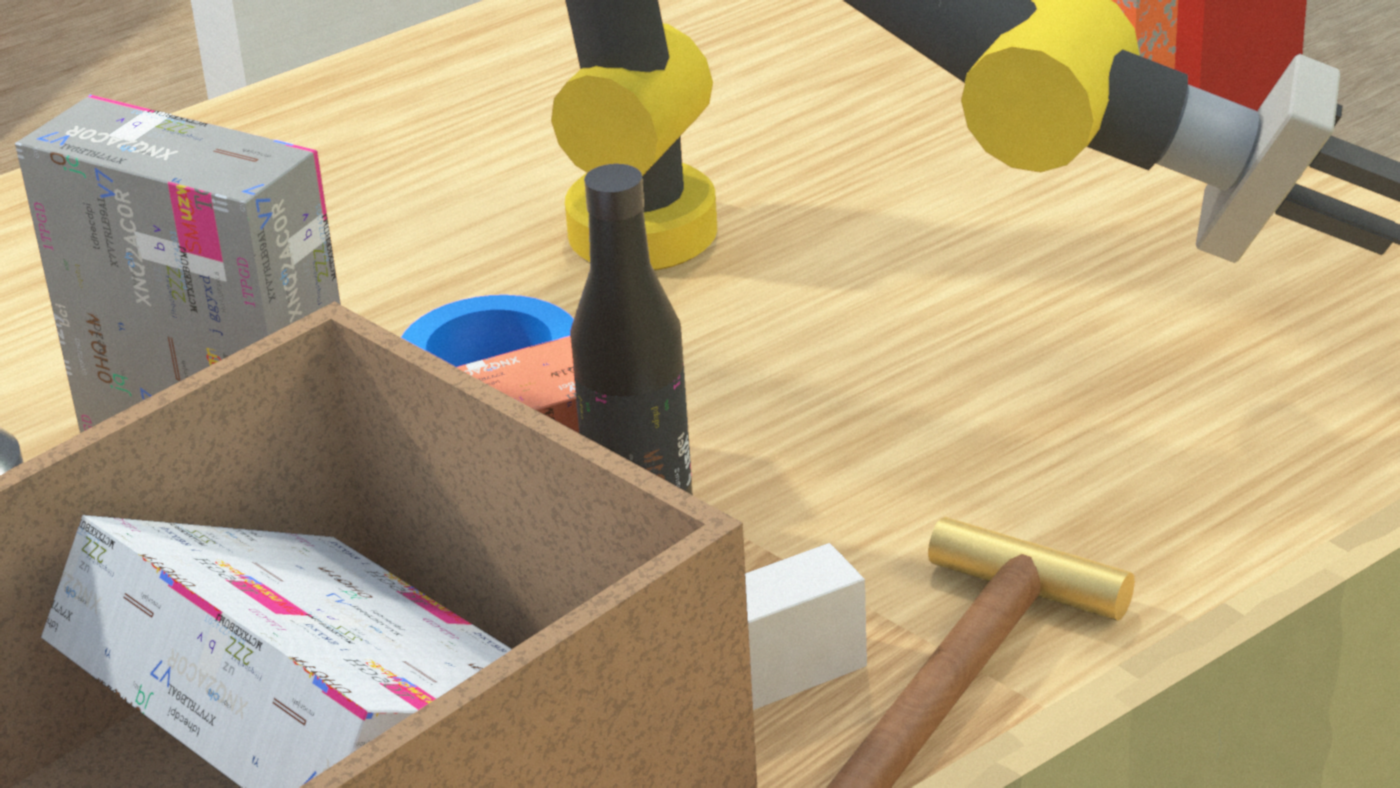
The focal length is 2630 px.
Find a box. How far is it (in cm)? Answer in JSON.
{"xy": [256, 641], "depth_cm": 119.0}
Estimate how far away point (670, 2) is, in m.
2.071
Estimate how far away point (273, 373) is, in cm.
136.0
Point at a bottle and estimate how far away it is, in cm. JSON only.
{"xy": [628, 337], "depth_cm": 138.3}
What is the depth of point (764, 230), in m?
1.767
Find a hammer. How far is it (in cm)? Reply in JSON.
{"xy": [978, 634], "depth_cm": 136.1}
